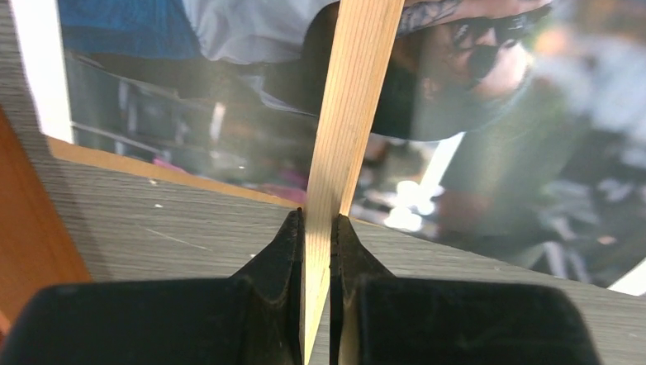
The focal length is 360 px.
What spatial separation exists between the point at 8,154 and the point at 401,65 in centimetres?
18.1

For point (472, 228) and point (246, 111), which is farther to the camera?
point (472, 228)

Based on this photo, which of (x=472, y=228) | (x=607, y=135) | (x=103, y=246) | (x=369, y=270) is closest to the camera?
(x=369, y=270)

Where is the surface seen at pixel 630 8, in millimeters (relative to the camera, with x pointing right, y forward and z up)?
(100, 115, 57)

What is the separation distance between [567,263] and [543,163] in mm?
61

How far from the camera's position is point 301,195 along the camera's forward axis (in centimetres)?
16.7

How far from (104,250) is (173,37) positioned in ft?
0.452

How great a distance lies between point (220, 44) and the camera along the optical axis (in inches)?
5.26

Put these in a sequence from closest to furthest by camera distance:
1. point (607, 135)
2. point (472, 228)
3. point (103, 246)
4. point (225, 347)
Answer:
1. point (225, 347)
2. point (607, 135)
3. point (472, 228)
4. point (103, 246)

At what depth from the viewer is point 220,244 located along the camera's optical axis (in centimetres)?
19.3

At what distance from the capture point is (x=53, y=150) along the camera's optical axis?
0.553 ft

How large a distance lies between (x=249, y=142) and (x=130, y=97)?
0.053 meters

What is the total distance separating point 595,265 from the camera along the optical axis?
0.565ft

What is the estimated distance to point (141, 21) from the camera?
131 millimetres

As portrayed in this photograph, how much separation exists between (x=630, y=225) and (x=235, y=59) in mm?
185

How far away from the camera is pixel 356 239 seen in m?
0.114

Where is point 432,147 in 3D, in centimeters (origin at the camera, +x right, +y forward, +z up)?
(4.5, 14.8, 1.5)

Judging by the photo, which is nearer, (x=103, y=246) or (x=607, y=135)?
(x=607, y=135)

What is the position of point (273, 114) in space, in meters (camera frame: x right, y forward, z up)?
(-0.020, 0.147, 0.028)

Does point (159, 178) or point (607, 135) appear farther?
point (159, 178)

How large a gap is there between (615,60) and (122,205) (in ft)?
0.732

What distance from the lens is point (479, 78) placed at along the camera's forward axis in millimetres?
131

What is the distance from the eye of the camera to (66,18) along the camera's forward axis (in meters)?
0.133
